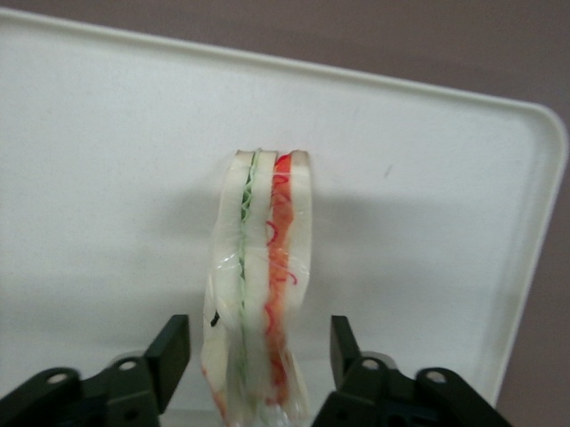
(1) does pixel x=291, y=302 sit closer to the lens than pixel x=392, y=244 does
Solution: Yes.
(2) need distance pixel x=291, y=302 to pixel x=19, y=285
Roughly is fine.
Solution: 182mm.
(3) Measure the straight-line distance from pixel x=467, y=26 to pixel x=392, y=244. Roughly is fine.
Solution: 146mm.
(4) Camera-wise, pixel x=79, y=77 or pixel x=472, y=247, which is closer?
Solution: Pixel x=79, y=77.
